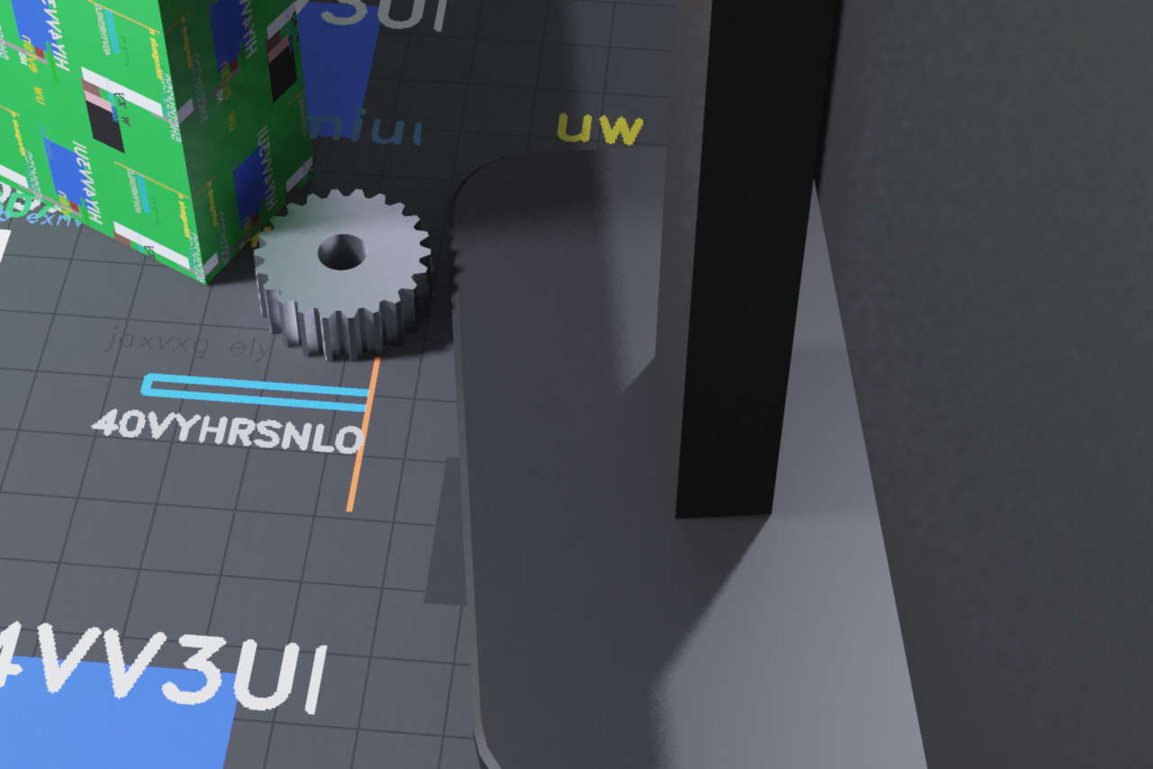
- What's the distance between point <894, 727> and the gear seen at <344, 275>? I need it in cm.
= 19.7
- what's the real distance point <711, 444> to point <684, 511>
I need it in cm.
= 2.8
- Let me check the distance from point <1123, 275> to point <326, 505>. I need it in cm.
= 35.7
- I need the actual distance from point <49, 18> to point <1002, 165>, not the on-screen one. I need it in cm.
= 34.2
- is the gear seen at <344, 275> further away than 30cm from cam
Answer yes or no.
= yes
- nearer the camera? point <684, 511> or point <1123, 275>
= point <1123, 275>
